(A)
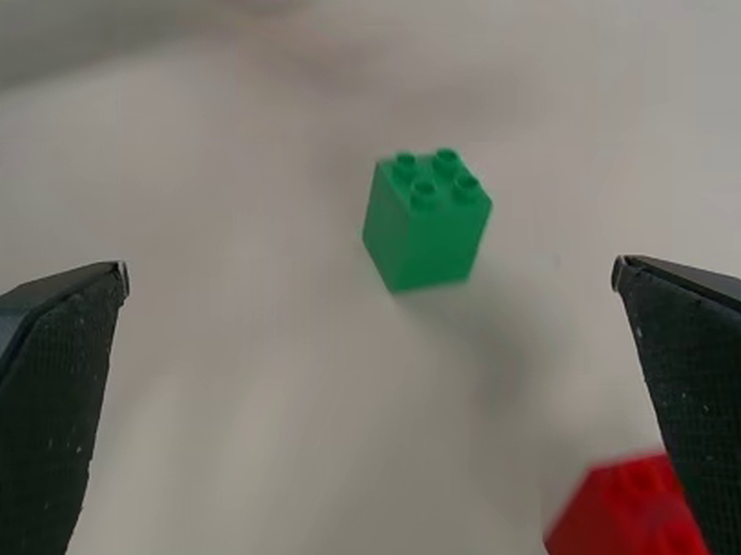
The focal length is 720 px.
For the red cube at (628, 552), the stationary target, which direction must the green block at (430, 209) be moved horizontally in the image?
right
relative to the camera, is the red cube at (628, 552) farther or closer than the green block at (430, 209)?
closer
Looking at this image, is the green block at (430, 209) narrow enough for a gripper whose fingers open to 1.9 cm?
nope
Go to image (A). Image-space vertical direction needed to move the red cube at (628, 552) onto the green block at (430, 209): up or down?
up
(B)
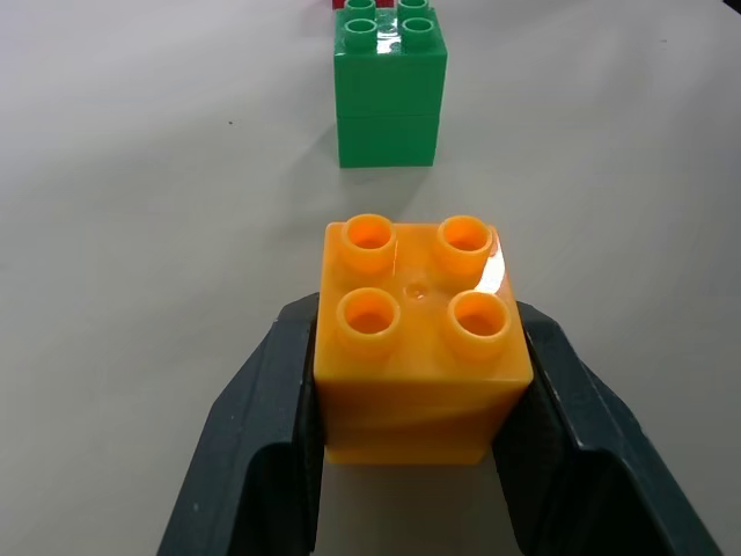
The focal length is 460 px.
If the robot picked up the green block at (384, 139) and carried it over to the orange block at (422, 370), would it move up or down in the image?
down
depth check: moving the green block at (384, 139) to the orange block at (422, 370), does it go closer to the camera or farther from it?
closer
